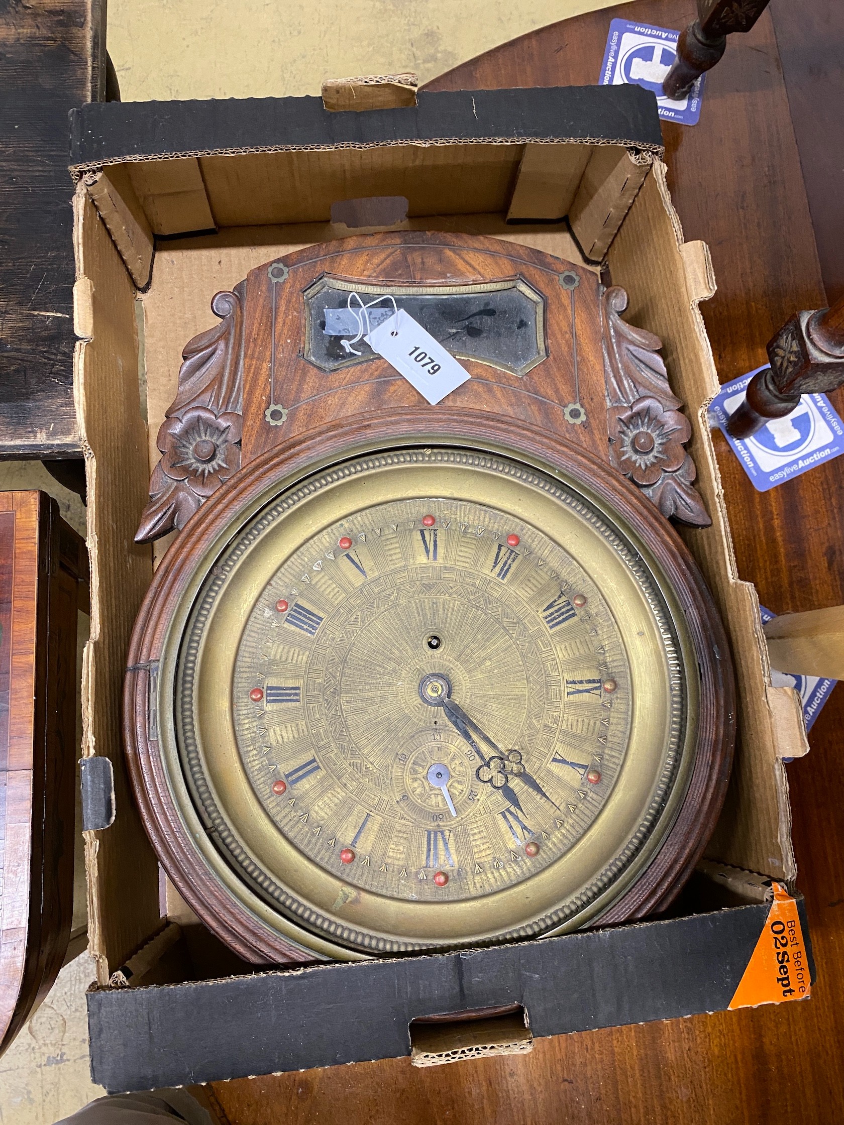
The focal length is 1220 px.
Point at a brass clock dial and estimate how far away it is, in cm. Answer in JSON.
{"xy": [430, 704], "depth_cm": 72.2}
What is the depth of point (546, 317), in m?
0.77
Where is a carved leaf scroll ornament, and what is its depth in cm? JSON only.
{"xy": [200, 424], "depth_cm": 75.0}
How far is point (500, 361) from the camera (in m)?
0.76
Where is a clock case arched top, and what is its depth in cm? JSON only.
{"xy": [339, 385], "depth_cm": 75.1}
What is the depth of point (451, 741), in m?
0.72
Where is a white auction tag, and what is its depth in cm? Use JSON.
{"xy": [418, 357], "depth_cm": 75.6}
